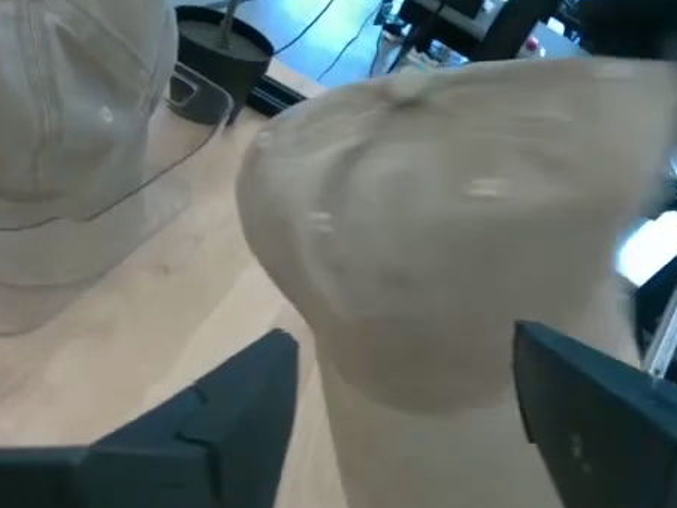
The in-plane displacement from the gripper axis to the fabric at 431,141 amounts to 0.015 m to the right and 0.035 m up.
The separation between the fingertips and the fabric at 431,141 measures 0.079 m.
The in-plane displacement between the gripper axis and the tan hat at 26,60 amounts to 0.159 m to the left and 0.063 m up.
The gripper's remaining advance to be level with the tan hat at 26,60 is 0.134 m.
